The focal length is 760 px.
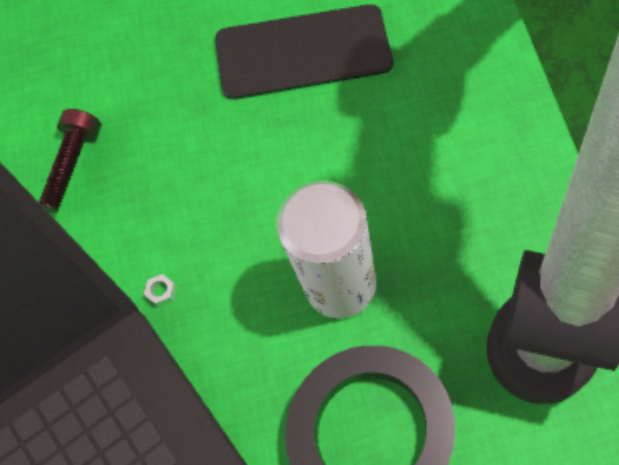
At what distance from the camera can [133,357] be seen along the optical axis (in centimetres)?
56.5

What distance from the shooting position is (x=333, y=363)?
53.1 cm

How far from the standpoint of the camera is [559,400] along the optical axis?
51.1cm

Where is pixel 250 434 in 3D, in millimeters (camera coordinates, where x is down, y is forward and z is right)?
(141, 545, -39)

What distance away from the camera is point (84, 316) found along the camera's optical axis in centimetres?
55.7

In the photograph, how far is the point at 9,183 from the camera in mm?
476

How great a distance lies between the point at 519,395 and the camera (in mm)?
514

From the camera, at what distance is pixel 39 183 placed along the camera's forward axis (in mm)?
640

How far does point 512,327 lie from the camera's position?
1.366 feet

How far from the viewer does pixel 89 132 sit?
63.0 cm
